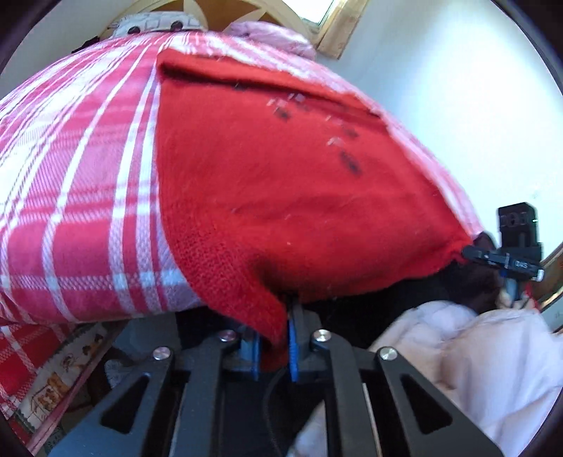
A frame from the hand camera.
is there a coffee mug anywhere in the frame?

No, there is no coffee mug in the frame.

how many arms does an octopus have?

Eight arms

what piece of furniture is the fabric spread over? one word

Bed

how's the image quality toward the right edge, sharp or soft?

Soft and blurry

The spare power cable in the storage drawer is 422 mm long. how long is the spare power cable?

The spare power cable is 422 mm long.

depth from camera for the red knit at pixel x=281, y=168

14.1 centimetres from the camera.

